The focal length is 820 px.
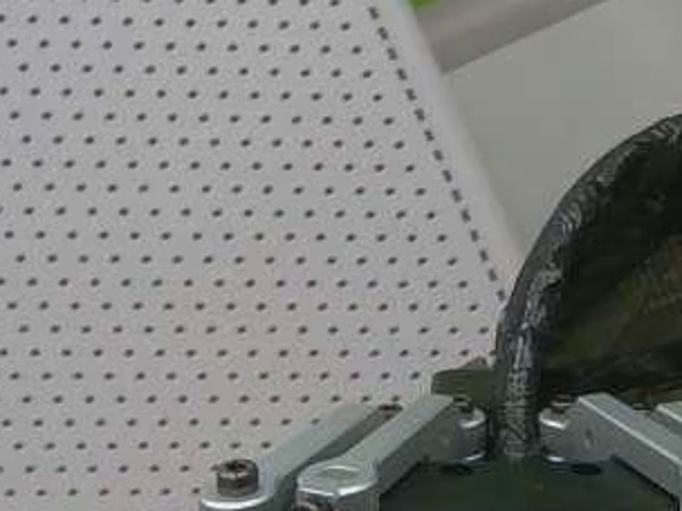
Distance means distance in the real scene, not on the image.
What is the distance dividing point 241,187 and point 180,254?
0.050m

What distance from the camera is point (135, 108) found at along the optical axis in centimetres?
46.7

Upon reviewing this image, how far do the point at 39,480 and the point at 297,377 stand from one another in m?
0.154

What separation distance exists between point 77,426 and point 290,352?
0.124 m

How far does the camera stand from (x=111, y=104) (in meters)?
0.468

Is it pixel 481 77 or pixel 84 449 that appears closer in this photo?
pixel 84 449

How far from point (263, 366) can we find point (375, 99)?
16.8 centimetres

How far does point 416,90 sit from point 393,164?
4.7 centimetres

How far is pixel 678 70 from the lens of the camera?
0.858m

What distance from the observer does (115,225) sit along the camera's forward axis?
0.472m

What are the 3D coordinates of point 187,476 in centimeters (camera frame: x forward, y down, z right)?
(49.2, 12.3, -8.5)

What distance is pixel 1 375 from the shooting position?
48.8 centimetres

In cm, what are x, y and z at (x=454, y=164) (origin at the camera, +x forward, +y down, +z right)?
(49.2, -5.6, 6.9)

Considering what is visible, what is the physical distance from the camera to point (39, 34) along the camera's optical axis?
18.41 inches

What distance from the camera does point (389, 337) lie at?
0.484 metres

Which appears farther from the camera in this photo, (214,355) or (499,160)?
(499,160)

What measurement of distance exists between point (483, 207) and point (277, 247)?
0.126m

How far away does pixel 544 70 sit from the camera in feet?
2.852

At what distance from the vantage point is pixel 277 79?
0.477 metres

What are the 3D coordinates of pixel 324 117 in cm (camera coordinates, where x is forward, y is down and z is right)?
(48.1, -8.2, -1.0)

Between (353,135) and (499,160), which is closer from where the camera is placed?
(353,135)
